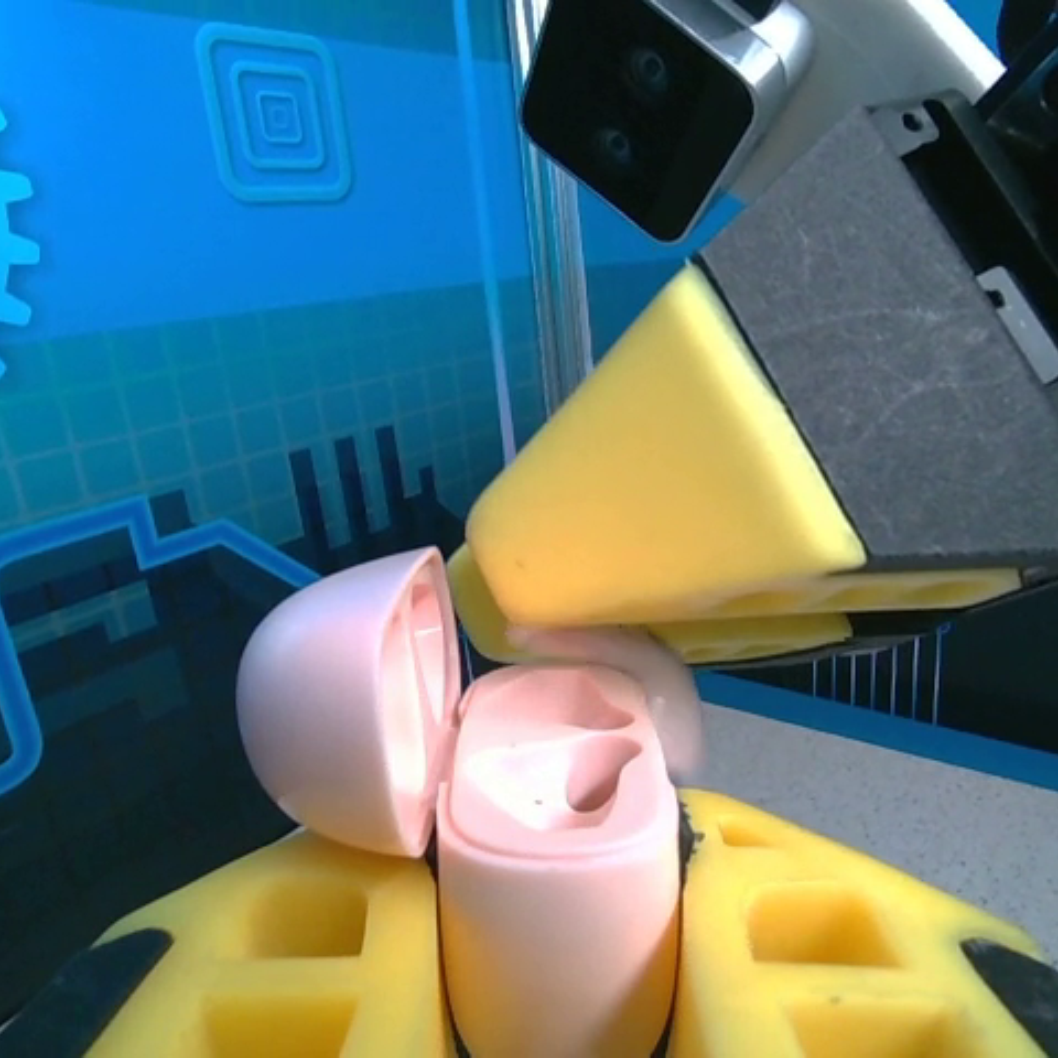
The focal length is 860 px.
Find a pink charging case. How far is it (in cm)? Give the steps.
Location: (545, 851)
Opposite edges: (262, 783), (677, 826)
Apparent span = sqrt((677 - 262)**2 + (826 - 783)**2) = 417 px
True span ~ 3.3 cm
Distance from the camera = focal length * true span / apparent span = 860 * 3.3 / 417 = 6.8 cm
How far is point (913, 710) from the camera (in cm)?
76.3
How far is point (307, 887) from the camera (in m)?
0.068
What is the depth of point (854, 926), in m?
0.065
